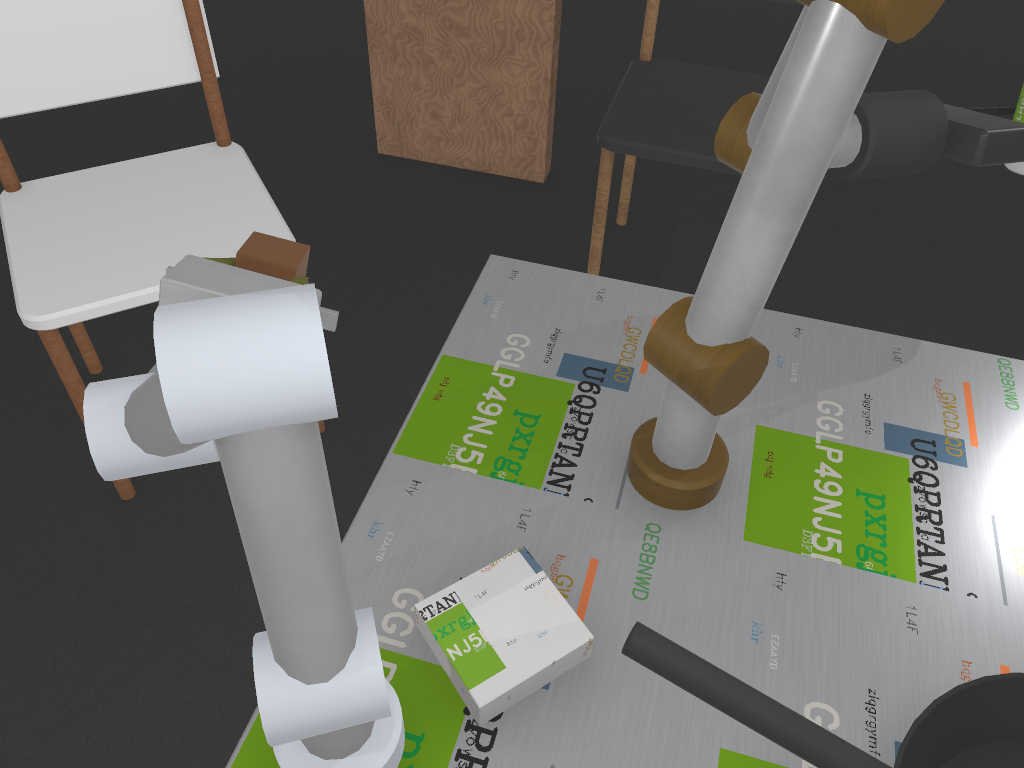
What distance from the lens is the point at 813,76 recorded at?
18.11 inches

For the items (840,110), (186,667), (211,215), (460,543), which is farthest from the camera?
(211,215)

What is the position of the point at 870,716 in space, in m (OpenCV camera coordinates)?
(0.238, 0.221, 0.555)

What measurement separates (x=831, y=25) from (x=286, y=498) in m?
0.370

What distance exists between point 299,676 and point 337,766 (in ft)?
0.307

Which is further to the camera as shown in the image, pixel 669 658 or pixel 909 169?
pixel 909 169

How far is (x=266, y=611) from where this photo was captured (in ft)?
1.357

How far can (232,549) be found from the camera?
1.526 meters

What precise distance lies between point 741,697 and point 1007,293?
6.632 ft

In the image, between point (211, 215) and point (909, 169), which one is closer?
point (909, 169)

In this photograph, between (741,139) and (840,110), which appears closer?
(840,110)

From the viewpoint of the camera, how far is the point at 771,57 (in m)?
3.070

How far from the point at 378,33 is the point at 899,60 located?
199.2cm

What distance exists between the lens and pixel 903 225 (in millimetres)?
2327

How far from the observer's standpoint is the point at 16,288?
1.316 m

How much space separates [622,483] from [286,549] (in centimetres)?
35.8

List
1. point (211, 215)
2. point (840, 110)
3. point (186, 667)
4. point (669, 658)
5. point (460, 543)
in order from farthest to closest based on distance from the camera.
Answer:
point (211, 215), point (186, 667), point (460, 543), point (669, 658), point (840, 110)

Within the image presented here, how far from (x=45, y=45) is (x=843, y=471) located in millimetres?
1410

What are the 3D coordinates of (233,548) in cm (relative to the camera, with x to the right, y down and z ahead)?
(-50.9, 30.1, 152.8)

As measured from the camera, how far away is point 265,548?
1.268 feet

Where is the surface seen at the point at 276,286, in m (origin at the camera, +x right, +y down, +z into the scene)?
(-0.177, -0.073, 0.628)

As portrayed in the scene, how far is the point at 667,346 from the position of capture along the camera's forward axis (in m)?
0.584

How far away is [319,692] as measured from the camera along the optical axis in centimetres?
43.4
